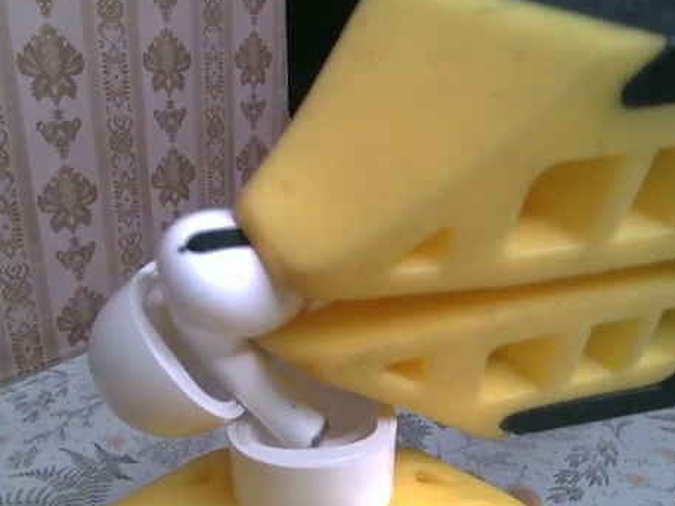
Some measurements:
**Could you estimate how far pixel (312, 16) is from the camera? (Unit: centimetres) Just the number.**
14.5

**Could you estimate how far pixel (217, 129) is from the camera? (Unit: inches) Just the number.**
29.3

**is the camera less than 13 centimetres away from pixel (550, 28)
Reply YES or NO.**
YES

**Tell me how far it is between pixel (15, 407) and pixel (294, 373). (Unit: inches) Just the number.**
21.3

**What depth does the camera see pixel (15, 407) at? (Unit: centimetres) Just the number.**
50.7

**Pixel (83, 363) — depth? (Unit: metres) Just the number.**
0.585

